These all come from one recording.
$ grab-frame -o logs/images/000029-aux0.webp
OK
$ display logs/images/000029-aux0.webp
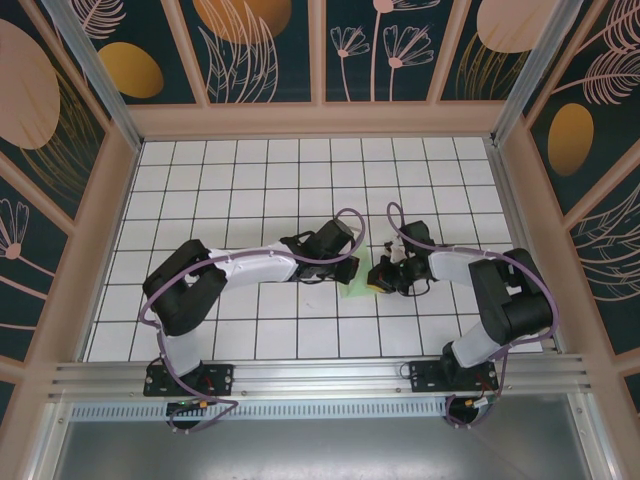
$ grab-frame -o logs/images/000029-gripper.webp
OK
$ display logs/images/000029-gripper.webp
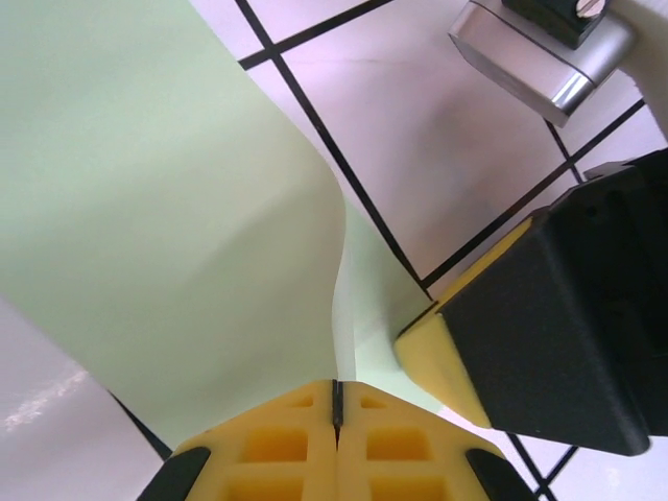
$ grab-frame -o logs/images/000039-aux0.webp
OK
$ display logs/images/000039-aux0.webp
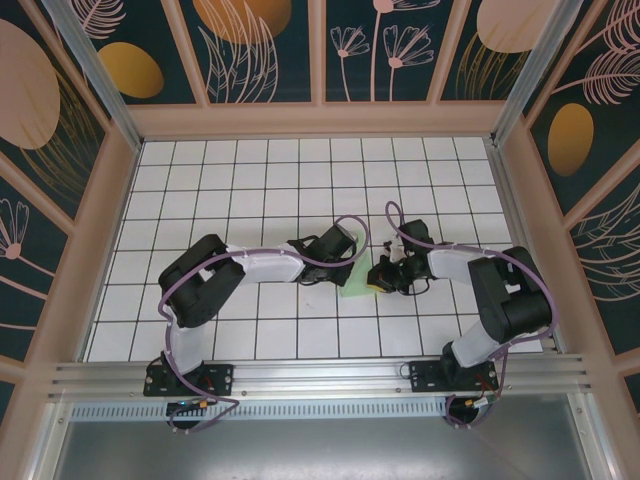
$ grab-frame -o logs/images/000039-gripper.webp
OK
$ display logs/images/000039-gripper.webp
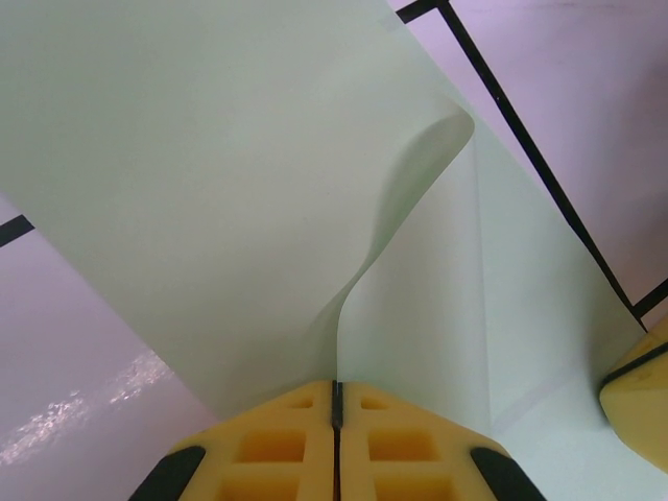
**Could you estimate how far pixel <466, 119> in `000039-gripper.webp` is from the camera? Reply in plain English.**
Estimated at 10.7 centimeters.

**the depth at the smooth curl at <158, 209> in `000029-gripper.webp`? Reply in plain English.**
Close to 12.6 centimeters.

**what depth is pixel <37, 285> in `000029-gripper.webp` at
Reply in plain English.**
Approximately 11.3 centimeters.

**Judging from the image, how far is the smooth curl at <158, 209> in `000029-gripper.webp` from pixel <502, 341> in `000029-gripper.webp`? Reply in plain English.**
My estimate is 10.6 centimeters.

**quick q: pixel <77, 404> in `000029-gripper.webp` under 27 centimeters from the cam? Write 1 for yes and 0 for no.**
1

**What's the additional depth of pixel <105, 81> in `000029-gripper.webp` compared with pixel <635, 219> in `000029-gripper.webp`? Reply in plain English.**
Pixel <105, 81> in `000029-gripper.webp` is farther by 3.3 centimeters.

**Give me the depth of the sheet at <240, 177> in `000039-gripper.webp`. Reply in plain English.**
Estimated at 9.6 centimeters.

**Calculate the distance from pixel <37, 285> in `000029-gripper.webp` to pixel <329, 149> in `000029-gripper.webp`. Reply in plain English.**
I get 9.9 centimeters.

